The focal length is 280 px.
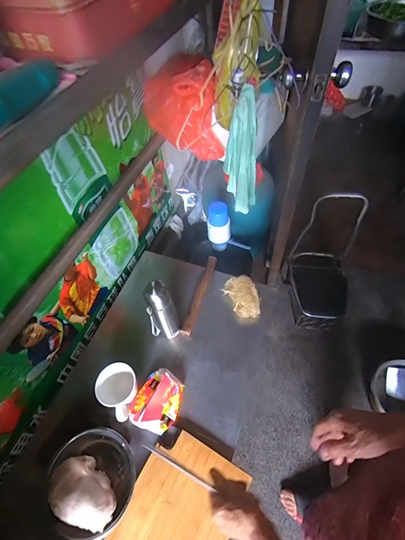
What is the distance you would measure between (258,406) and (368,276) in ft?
3.338

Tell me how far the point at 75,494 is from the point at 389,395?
1.148 meters

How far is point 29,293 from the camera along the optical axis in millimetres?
647

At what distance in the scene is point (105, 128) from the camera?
760 mm

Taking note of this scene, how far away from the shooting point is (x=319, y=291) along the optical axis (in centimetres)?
135.5

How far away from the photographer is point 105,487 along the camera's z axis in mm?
603

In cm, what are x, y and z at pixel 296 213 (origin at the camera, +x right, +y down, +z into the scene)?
(50.3, -30.3, 147.2)

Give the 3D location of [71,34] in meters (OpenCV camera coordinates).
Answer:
(-0.129, -0.232, 0.271)

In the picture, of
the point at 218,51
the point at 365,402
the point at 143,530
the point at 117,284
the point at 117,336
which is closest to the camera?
the point at 143,530

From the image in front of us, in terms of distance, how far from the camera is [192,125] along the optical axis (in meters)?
0.842

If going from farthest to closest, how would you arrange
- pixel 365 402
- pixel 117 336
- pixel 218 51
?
1. pixel 365 402
2. pixel 117 336
3. pixel 218 51

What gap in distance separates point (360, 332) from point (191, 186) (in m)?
1.038

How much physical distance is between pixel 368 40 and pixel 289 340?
2.264m

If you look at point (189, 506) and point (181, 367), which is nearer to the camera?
point (189, 506)

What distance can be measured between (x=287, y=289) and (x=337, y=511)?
0.941m

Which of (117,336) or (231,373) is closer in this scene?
(231,373)

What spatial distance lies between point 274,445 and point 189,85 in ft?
4.226

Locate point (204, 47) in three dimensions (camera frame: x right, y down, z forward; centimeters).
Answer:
(1.0, -86.4, 107.0)

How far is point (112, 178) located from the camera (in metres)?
0.842

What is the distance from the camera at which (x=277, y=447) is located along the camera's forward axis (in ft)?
3.576

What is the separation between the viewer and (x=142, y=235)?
1.104m

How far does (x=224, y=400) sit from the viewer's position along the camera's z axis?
0.731 metres

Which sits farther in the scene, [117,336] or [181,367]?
[117,336]
